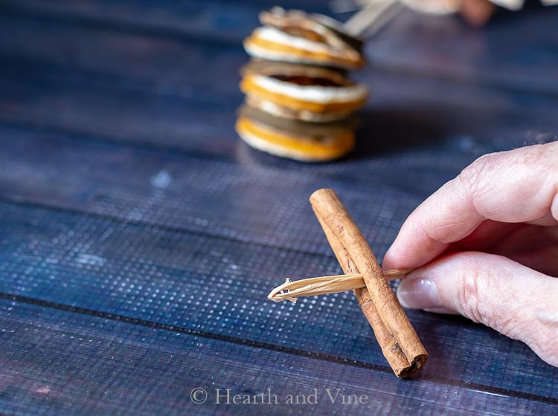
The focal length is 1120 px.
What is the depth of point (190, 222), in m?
0.462
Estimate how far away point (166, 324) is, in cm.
39.8
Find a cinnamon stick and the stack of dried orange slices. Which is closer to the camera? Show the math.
Cinnamon stick: at (376, 286), depth ≈ 38.2 cm
Stack of dried orange slices: at (300, 86), depth ≈ 49.1 cm
Compare the depths: 38.2 < 49.1
Answer: cinnamon stick
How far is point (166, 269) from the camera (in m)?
0.429
